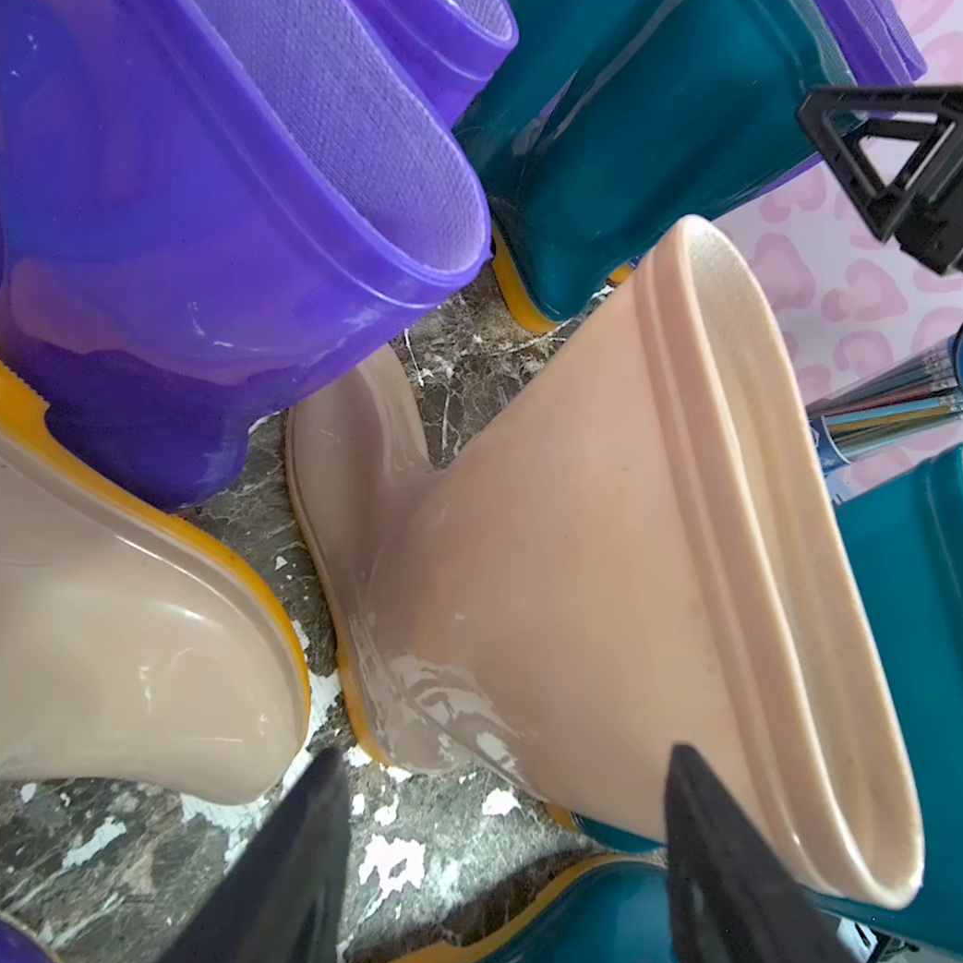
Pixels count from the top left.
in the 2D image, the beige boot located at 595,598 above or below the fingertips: Above.
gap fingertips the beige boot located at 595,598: 9 cm.
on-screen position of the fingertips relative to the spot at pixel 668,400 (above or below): Below.
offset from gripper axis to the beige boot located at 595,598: Right by 3 cm, down by 4 cm.
